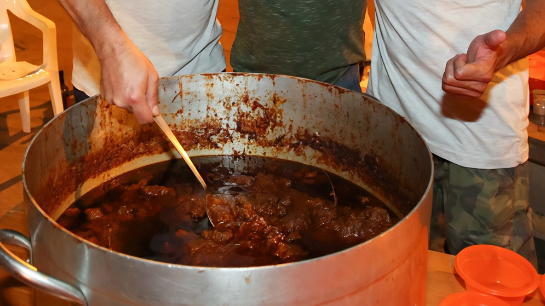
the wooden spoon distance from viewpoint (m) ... 1.27
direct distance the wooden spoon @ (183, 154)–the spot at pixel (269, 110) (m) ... 0.23
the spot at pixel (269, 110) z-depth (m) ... 1.42
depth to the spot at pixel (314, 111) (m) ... 1.38
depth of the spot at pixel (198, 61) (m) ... 1.51
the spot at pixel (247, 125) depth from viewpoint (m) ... 1.45
